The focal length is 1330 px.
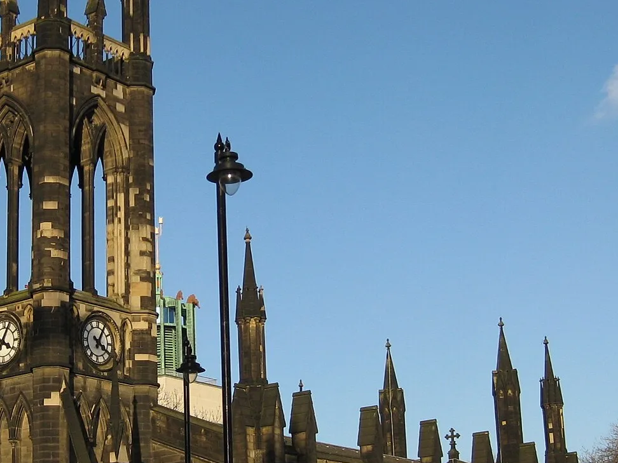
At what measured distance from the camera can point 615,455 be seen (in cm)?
6371

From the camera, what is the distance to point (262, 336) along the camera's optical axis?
47.1m

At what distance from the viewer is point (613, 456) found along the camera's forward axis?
63.9 m

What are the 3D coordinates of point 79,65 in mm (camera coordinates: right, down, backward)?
(-8981, -6524, -51709)

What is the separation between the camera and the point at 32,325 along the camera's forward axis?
154 ft

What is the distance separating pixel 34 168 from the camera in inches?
1943

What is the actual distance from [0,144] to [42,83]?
344 cm

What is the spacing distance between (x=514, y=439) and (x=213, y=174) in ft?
171

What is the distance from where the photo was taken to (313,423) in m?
47.6

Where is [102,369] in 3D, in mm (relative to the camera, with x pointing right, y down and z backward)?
(-7632, 5095, -48483)

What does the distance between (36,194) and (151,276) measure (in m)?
5.97

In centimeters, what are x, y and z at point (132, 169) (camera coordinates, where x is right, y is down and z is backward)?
(-701, -249, -5249)

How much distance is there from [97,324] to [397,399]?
27.9 m

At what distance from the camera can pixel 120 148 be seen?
173ft

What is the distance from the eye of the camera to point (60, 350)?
152 feet

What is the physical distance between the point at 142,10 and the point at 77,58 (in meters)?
4.75

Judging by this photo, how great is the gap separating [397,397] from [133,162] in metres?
26.6

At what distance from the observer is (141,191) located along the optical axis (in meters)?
52.4
